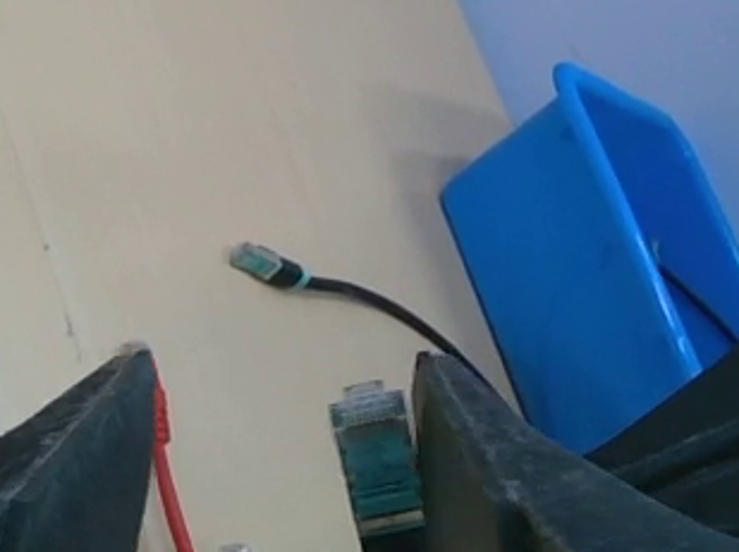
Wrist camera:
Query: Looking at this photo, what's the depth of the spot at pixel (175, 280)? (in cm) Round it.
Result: about 41cm
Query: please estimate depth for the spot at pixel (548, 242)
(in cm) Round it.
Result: about 63cm
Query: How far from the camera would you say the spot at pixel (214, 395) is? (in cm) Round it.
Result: about 40cm
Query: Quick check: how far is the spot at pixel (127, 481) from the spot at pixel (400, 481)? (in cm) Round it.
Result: about 4cm
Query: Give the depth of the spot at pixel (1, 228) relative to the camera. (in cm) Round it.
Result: about 34cm
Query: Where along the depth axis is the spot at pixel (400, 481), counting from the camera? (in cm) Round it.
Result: about 15cm
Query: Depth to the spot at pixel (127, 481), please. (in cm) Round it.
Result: about 13cm
